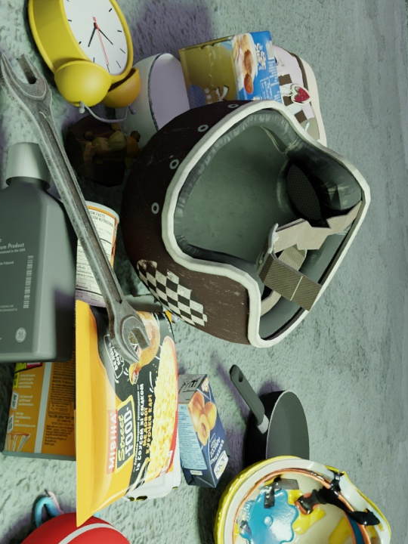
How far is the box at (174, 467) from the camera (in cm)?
72.3
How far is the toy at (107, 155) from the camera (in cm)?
69.4
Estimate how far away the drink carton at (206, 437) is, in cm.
84.7
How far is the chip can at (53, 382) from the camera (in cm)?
59.8
